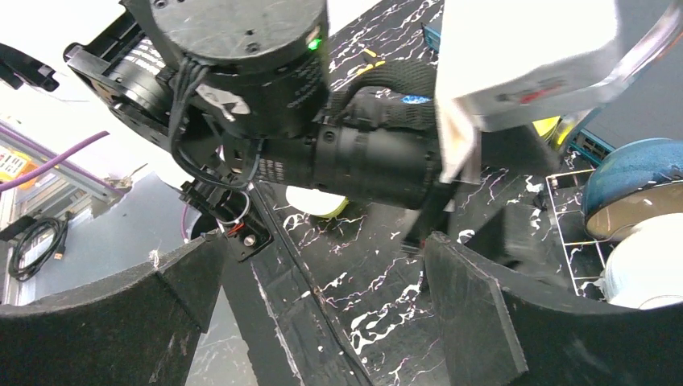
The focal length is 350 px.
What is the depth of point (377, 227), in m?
0.513
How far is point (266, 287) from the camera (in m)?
0.527
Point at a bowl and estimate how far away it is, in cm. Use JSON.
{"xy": [634, 186], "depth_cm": 28.7}
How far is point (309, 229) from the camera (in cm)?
55.3
